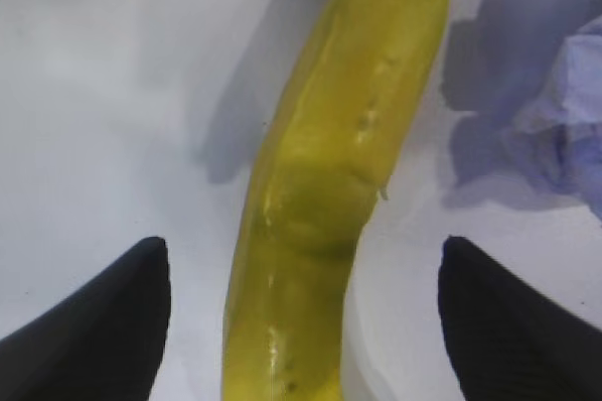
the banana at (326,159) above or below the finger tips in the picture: above
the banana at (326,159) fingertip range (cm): 2.8
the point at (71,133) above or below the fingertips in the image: above
